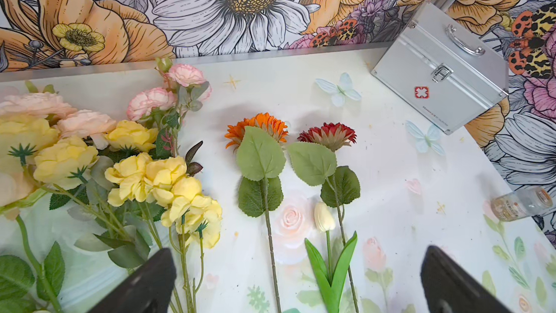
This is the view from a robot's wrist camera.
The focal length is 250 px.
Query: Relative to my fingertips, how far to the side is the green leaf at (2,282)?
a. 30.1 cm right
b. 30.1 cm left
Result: b
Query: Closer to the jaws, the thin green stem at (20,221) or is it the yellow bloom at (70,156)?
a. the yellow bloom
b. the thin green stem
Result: a
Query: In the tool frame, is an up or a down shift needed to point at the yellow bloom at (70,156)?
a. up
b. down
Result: b
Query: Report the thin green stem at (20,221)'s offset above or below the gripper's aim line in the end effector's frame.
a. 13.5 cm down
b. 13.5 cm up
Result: a
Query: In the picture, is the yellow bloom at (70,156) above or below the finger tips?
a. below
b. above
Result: b
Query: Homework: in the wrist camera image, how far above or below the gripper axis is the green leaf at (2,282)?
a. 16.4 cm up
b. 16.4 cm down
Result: b
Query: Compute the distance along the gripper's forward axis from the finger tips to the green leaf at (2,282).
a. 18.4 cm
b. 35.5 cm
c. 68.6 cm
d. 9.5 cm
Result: d
